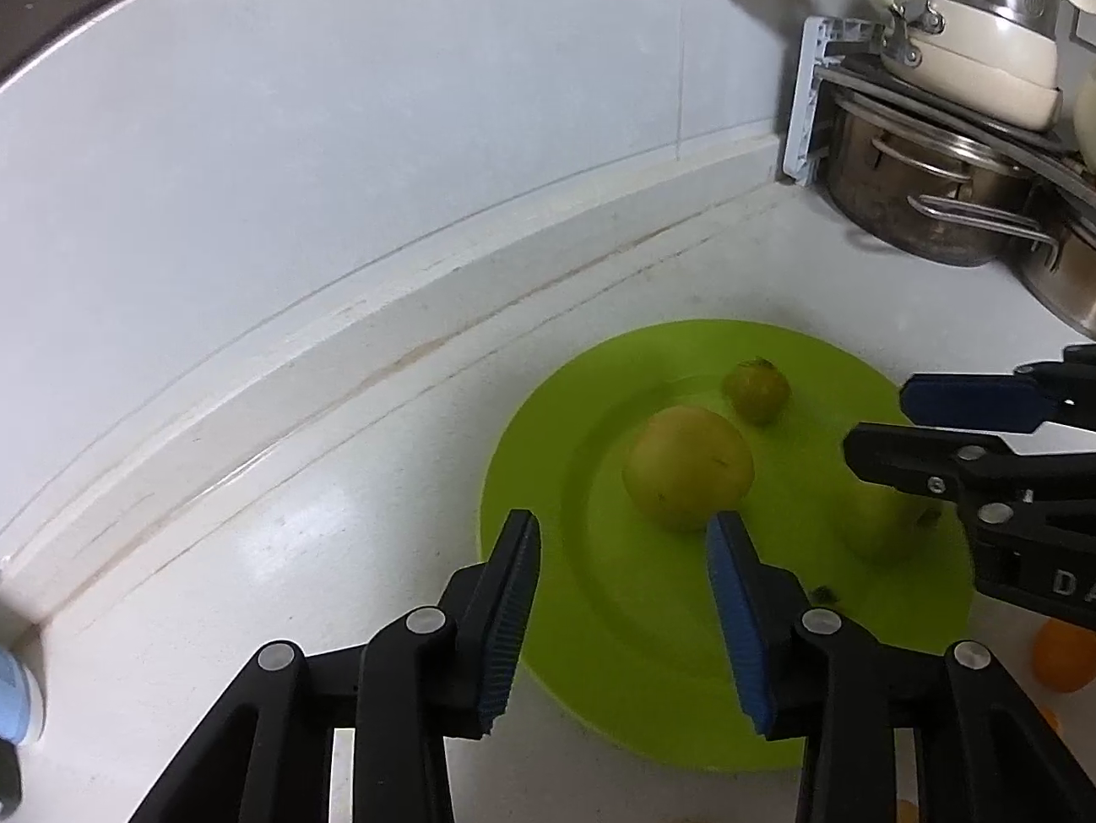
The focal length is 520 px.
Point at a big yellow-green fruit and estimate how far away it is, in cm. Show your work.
Pixel: (687, 468)
Edges: (657, 522), (721, 416)
Apparent size = sqrt((721 - 657)**2 + (522 - 416)**2) = 124 px
Actual size ~ 4.8 cm
Distance from the camera = focal length * actual size / apparent size = 520 * 4.8 / 124 = 20.1 cm
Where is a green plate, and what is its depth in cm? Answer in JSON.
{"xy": [621, 636], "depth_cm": 18.0}
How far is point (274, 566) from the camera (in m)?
0.200
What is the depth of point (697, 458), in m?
0.189
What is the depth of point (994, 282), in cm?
36.5
